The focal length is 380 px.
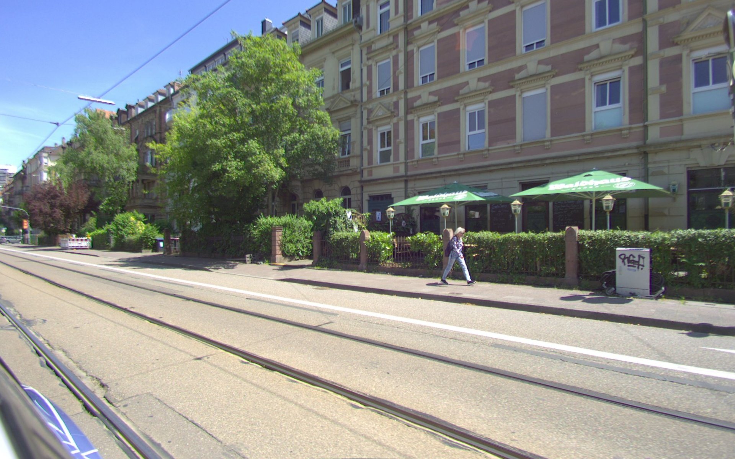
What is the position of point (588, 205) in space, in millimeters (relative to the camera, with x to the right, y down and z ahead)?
(8628, -831, 14501)

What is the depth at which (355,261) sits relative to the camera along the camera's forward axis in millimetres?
14411

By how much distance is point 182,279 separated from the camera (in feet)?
37.3

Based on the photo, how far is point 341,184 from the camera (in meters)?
23.4

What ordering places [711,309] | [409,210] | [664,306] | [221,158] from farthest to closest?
[409,210], [221,158], [664,306], [711,309]

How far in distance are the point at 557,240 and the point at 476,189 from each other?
4.52m

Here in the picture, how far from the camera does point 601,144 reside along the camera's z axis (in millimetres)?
14124

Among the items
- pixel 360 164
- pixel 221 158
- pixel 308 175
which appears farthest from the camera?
pixel 308 175

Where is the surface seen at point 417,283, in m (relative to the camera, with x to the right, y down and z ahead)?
(1.47, 1.42, 10.18)

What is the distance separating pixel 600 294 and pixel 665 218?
7.51m

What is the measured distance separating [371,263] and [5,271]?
13.6 meters

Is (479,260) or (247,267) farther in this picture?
(247,267)

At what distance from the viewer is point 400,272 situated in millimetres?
12556

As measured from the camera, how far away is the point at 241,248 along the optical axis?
19.7m

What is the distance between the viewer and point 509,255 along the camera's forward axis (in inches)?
428

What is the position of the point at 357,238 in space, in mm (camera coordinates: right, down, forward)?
(-163, 396, 14383)

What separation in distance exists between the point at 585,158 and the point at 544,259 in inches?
255

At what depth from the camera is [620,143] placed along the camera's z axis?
13547mm

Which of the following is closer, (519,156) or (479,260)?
(479,260)

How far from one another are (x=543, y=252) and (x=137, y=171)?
4288 cm

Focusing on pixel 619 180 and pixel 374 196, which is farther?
pixel 374 196

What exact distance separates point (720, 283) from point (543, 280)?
3319 mm

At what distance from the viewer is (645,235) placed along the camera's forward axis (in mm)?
8649
